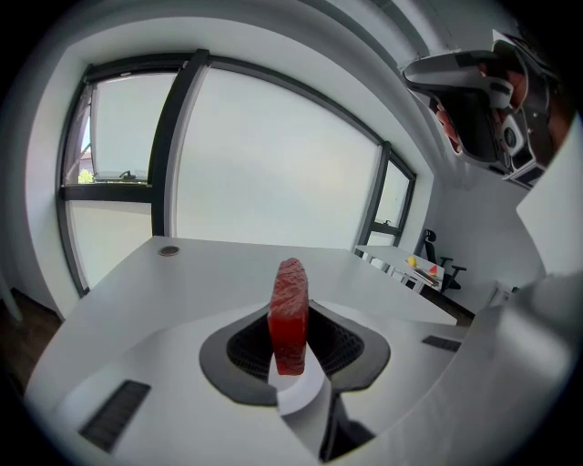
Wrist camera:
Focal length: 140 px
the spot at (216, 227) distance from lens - 77.2 centimetres
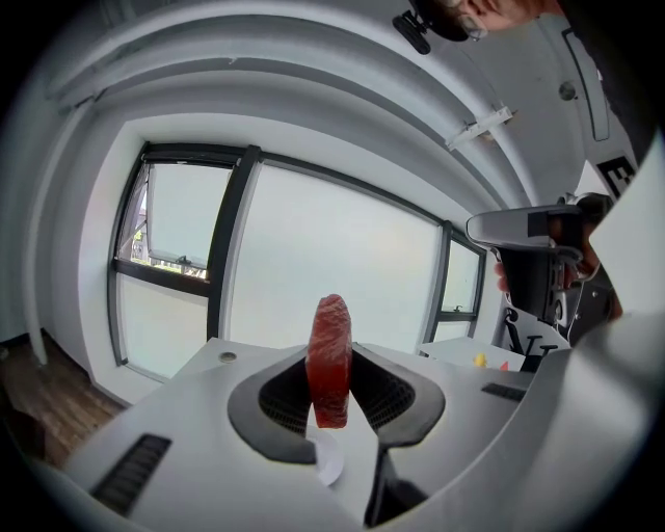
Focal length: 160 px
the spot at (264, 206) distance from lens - 85.2 centimetres
